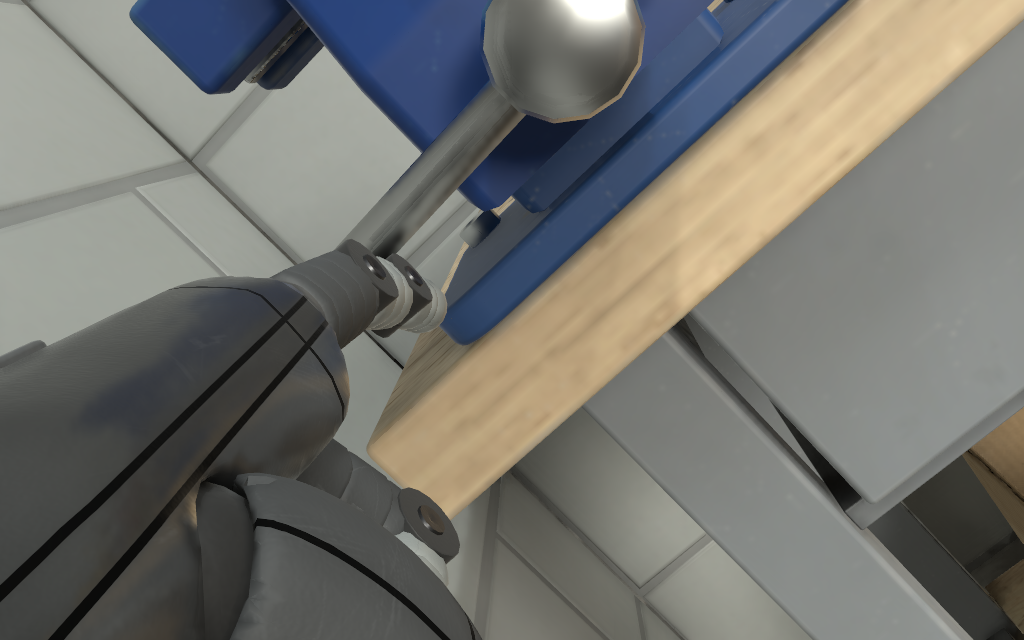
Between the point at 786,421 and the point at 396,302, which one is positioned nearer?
the point at 396,302

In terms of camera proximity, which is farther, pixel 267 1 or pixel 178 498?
pixel 267 1

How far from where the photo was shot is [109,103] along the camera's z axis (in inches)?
34.65

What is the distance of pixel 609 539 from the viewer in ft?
3.370

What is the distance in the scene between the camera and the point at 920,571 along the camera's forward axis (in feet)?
2.988

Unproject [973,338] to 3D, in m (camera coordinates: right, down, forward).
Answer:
(0.167, 0.007, 0.332)

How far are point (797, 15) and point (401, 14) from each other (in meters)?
0.116

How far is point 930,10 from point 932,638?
248 mm

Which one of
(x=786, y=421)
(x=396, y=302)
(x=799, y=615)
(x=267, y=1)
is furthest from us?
(x=786, y=421)

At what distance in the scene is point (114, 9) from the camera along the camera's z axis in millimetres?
896

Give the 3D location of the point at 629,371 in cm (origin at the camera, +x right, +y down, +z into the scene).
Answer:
(4.4, 1.9, 34.2)

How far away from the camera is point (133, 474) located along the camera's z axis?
0.068m

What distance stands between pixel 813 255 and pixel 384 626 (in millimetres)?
280

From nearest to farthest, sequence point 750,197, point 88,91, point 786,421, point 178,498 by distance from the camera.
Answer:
1. point 178,498
2. point 750,197
3. point 786,421
4. point 88,91

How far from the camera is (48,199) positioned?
26.41 inches

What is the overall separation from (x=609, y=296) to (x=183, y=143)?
0.766 meters

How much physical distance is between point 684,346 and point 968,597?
29.19 inches

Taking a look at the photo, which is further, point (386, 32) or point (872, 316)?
point (872, 316)

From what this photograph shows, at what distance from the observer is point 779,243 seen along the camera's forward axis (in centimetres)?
32.5

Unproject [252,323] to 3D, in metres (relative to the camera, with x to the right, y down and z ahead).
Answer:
(-0.028, 0.000, 0.099)

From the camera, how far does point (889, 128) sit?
0.259m

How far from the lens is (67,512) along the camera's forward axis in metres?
0.062

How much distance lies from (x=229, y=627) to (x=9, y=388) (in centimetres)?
2.6
